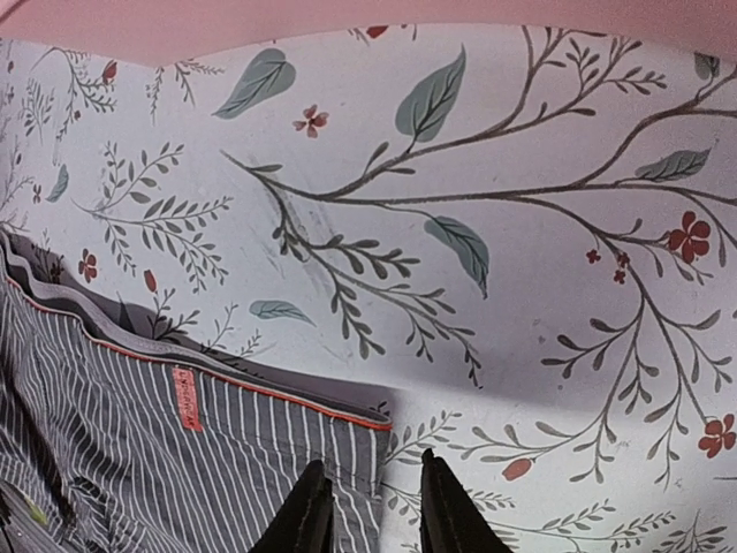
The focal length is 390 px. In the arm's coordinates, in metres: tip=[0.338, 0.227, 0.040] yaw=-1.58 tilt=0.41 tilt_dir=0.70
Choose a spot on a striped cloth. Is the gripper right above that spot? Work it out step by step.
Striped cloth: at (144, 449)
Where the gripper would land: (402, 417)
Error right in the image ≈ -0.132 m
Error up in the image ≈ -0.043 m
Image right, in the arm's axes = (cos(yaw), sin(yaw)) = (cos(-1.58), sin(-1.58)) = (-0.009, -1.000)
Image up, in the arm's axes = (-sin(yaw), cos(yaw)) = (1.000, -0.009)
Move = error right * image right + error up * image up = -0.132 * (-0.009, -1.000) + (-0.043) * (1.000, -0.009) = (-0.042, 0.132) m
Goal = tip + move = (0.338, 0.227) + (-0.042, 0.132) = (0.296, 0.359) m
Distance to move = sqrt((-0.042)^2 + 0.132^2) = 0.139 m
Lined up (within 0.02 m)? 0.139 >= 0.02, so no
